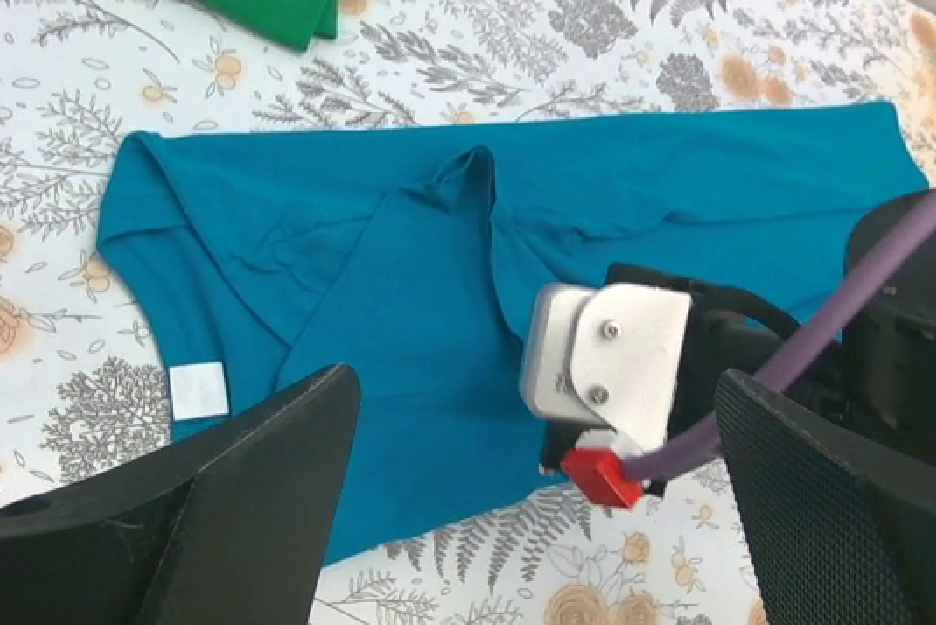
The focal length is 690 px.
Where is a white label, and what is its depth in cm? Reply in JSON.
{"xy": [198, 394], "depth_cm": 32.4}
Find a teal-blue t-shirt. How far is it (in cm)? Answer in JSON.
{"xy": [394, 254], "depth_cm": 38.5}
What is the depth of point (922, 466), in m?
0.092
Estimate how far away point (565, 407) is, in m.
0.207
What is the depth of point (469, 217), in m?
0.408
